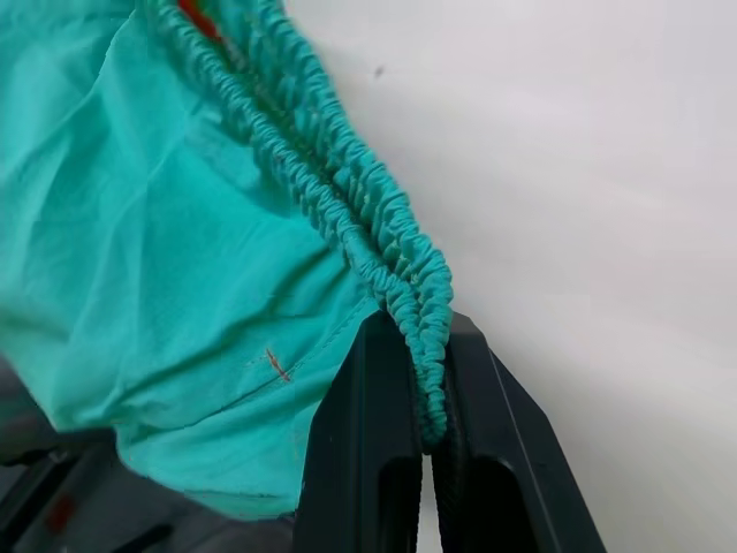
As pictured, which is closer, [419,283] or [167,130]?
[419,283]

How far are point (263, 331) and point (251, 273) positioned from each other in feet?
0.05

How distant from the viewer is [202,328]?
0.11m

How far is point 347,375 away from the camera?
0.07m

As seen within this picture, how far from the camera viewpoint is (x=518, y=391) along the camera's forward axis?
67mm

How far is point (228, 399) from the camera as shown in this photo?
0.11 meters

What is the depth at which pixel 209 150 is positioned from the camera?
0.387ft

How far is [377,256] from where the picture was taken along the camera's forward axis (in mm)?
88

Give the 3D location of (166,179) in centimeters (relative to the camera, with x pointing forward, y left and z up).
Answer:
(12.0, 5.2, 2.6)

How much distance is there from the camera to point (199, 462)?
0.11 m

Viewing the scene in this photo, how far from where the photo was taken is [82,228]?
0.13 metres

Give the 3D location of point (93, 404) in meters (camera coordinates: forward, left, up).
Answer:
(0.126, 0.075, -0.036)

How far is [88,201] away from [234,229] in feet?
0.16

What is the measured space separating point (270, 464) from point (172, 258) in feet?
0.19

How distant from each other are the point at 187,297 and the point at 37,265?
51 mm

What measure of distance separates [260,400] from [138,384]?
0.04 meters

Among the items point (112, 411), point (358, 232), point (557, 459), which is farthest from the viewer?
point (112, 411)

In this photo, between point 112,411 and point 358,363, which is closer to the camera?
point 358,363

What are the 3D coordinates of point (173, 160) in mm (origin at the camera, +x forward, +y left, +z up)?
(120, 50, 31)

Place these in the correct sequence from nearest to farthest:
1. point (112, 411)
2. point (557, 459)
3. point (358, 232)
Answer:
point (557, 459) < point (358, 232) < point (112, 411)

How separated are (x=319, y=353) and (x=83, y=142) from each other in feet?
0.31

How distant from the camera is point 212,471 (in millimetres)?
112

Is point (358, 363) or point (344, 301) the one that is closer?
point (358, 363)
